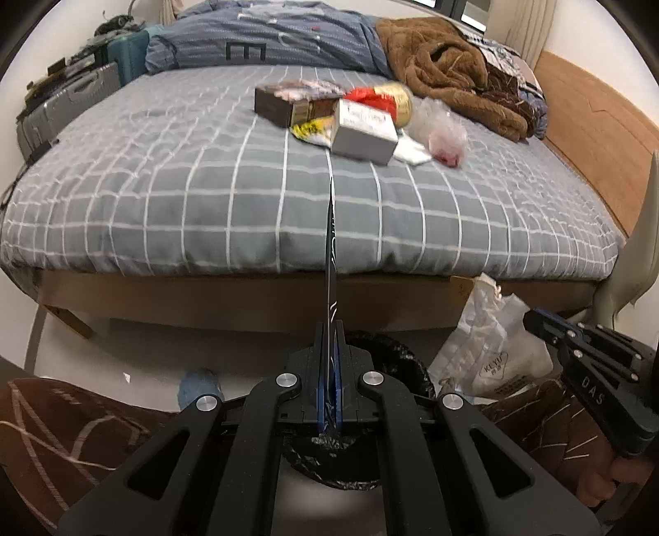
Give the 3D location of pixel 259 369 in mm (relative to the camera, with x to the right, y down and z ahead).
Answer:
(-176, 257, 611)

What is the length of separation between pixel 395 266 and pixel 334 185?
10.4cm

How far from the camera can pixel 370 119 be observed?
0.261 meters

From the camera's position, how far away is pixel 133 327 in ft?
1.999

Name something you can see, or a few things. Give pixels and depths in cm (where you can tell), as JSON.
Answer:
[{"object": "thin black packet", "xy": [330, 264]}, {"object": "wooden headboard", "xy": [597, 136]}, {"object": "dark box", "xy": [284, 103], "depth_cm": 28.2}]

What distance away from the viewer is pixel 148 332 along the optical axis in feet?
2.003

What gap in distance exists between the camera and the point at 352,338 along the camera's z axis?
0.439 meters

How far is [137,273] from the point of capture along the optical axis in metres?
0.232

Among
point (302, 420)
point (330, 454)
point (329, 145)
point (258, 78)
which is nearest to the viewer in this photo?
point (302, 420)

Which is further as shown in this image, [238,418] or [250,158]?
[250,158]

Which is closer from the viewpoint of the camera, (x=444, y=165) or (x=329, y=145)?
(x=329, y=145)

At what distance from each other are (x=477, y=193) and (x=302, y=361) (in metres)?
0.316

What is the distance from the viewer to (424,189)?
0.264 m

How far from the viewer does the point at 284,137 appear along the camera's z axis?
11.52 inches

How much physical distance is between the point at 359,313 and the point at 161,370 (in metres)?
0.585

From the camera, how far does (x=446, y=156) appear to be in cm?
30.3

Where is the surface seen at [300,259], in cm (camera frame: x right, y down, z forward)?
(-2.5, -1.1, 23.6)

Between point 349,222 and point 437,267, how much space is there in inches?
4.49
